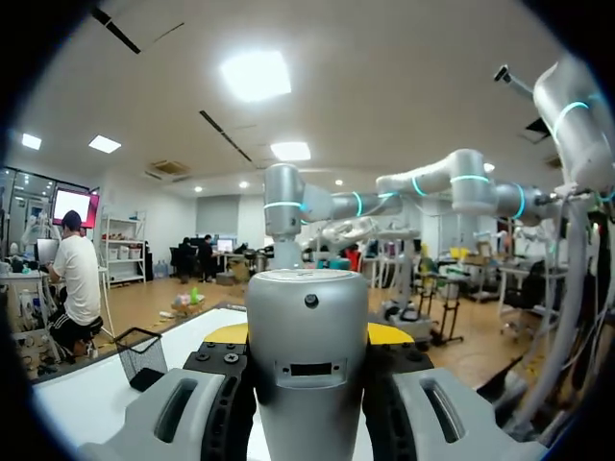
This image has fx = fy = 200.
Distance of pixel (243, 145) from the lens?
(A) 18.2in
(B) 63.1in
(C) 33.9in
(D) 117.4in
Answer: D
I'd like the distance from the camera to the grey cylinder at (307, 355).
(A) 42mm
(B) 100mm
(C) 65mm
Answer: C
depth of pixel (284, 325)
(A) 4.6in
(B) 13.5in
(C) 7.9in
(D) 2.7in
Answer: D
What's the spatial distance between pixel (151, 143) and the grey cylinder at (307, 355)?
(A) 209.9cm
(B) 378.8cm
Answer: B
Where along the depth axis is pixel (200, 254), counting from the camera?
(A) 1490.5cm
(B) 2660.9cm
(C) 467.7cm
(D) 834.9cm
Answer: C
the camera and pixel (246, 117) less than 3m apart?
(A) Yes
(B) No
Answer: A
